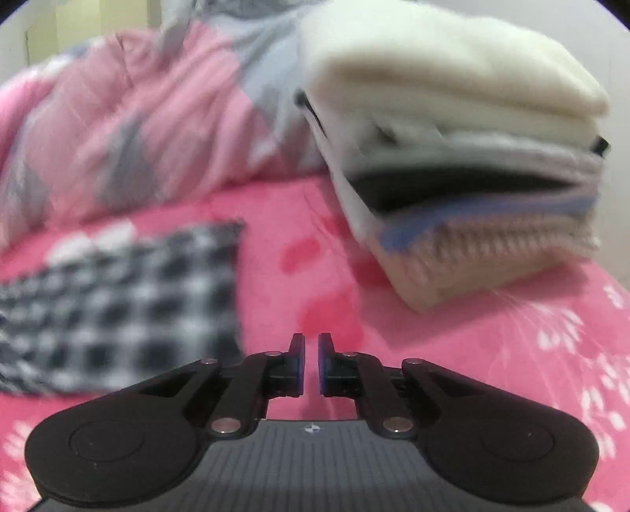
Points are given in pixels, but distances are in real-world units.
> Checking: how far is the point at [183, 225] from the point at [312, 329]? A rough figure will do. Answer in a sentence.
The straight-line distance between the point at [183, 225] and the point at [312, 329] is 23 centimetres.
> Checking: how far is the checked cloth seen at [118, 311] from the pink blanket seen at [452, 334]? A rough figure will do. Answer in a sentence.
The straight-line distance between the checked cloth seen at [118, 311] and the pink blanket seen at [452, 334] is 29 centimetres.
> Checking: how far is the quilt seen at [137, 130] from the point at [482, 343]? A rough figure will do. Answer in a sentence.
The straight-line distance between the quilt seen at [137, 130] and the point at [482, 343] is 48 centimetres.
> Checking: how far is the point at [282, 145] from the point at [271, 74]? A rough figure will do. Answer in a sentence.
The straight-line distance between the point at [282, 145] and the point at [271, 74] is 11 centimetres.
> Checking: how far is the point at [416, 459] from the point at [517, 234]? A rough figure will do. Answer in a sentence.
The straight-line distance between the point at [416, 459] and the point at [517, 234] is 18 centimetres.
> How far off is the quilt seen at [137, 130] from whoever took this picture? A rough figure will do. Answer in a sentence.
The quilt seen at [137, 130] appears at a camera distance of 34 centimetres.
